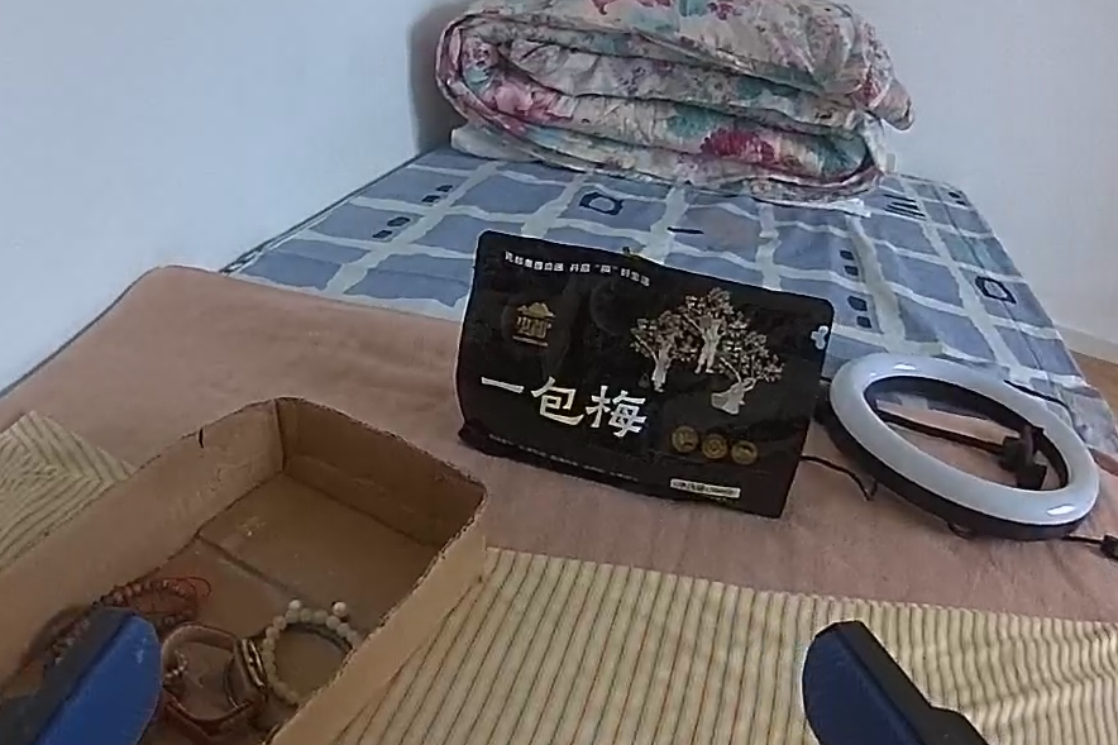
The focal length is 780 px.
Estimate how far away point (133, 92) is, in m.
0.658
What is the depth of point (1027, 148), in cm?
129.4
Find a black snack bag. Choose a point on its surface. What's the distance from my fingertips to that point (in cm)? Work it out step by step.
Where the fingertips would meet: pixel (480, 604), depth ≈ 12.9 cm
Black snack bag: pixel (640, 373), depth ≈ 49.1 cm
Ahead = object depth - fingertip depth = 49.1 - 12.9 = 36.2 cm
Right of the fingertips ≈ 10.6 cm
Down from the fingertips ≈ -4.7 cm
Distance = sqrt(ahead^2 + right^2 + down^2) = sqrt(36.2^2 + 10.6^2 + (-4.7)^2) = 38.0 cm
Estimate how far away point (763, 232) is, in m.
1.003
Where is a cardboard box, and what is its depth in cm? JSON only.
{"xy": [288, 500], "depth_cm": 47.8}
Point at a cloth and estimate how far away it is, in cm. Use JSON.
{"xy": [773, 94], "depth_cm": 104.6}
